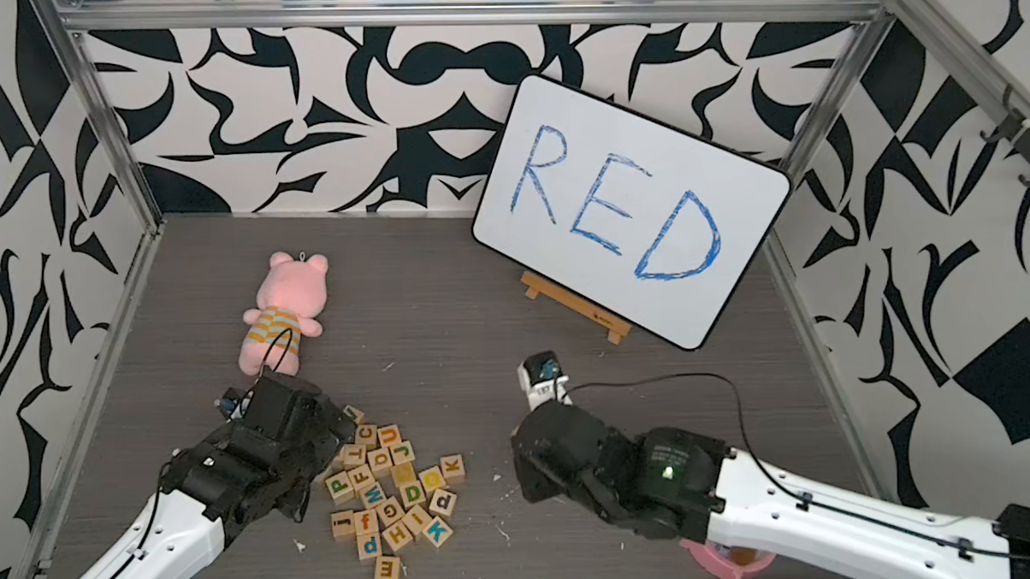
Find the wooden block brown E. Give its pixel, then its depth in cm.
(387, 569), 80.9 cm
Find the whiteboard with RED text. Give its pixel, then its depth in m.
(657, 225), 0.951 m
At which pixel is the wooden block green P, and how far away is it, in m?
(340, 487), 0.874 m
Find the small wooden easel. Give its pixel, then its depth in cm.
(618, 327), 101.9 cm
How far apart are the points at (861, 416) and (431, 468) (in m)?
0.697
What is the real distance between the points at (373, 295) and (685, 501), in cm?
68.9
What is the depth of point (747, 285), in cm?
91.9
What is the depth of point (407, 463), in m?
0.894
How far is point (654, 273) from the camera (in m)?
0.975
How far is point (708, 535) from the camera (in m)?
0.515
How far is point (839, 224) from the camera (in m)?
1.067
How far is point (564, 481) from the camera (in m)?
0.576
